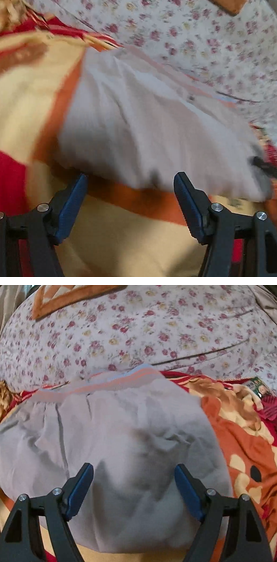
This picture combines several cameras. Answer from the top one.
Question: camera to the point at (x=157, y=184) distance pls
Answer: 149 mm

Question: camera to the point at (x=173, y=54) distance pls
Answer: 414 mm

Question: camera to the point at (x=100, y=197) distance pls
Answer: 135 mm

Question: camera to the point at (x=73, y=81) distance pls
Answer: 202 mm

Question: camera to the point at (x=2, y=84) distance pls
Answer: 121 mm

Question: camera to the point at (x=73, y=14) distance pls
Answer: 307 mm

